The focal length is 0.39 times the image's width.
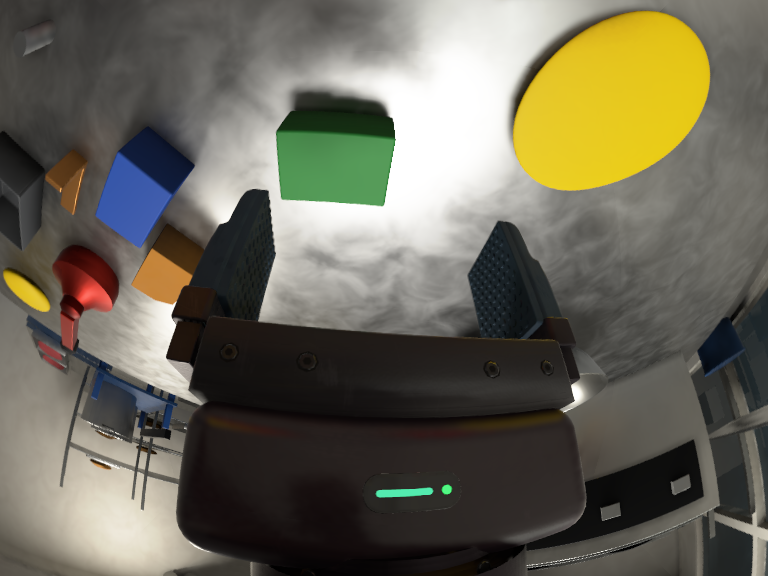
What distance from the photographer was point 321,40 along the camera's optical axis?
5.70 inches

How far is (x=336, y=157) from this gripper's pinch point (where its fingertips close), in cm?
8.2

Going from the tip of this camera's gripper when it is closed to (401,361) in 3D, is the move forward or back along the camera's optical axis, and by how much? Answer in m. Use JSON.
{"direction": "back", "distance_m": 0.063}

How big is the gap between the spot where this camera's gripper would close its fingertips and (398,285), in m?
0.218

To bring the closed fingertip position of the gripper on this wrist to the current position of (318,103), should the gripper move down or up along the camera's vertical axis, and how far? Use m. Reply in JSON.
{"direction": "up", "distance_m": 0.107}

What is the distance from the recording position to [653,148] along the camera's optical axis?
17.8 cm

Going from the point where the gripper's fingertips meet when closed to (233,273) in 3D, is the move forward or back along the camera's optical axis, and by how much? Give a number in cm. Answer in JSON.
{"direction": "back", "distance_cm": 4.8}

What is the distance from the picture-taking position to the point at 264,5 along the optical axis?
0.391 feet

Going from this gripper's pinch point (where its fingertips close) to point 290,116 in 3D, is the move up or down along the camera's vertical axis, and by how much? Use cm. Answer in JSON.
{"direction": "up", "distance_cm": 9.3}

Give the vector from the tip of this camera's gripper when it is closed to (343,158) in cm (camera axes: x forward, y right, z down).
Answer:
(4.9, -2.4, -5.9)

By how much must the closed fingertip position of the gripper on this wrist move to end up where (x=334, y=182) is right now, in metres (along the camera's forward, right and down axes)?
(0.063, -0.032, -0.048)

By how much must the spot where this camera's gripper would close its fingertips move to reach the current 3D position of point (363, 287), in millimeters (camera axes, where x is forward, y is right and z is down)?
(218, -22, 22)

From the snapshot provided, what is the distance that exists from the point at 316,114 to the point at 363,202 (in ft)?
0.235

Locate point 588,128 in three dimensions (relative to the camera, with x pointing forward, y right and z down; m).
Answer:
(0.172, 0.157, -0.123)

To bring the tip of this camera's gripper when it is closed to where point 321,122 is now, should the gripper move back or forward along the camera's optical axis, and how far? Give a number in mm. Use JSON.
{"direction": "forward", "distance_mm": 42}

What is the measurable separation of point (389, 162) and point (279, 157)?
0.233ft

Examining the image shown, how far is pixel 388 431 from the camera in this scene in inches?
2.19

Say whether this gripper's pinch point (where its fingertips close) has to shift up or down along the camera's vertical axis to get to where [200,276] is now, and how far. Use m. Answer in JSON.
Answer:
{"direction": "down", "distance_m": 0.019}

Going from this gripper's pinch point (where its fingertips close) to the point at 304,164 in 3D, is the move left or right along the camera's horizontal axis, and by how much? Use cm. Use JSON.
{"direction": "left", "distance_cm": 5.0}

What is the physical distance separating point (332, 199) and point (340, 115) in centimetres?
6.0
